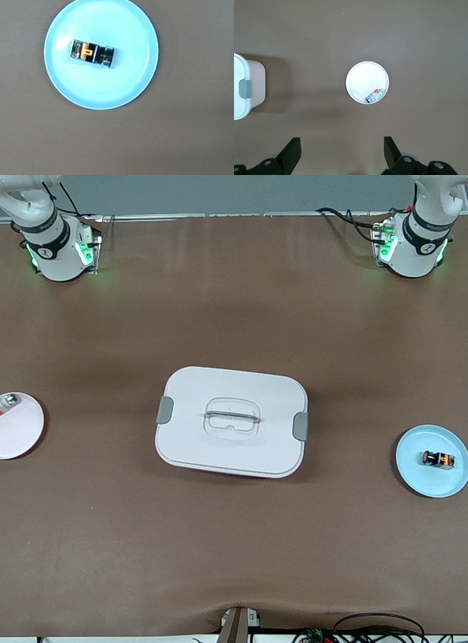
1. Are the camera and the spot at pixel [67, 36] separated by more than 30 inches? (Y/N)
N.
2. Compute the depth of the blue plate at pixel [102, 90] in camera coordinates. Round it. Tell me briefly.
Measured from the camera, the blue plate at pixel [102, 90] is 24 inches away.
3. Quick one: depth of the spot at pixel [171, 72]? Round it. Tell me briefly.
The camera sees the spot at pixel [171, 72] at a depth of 24 inches.
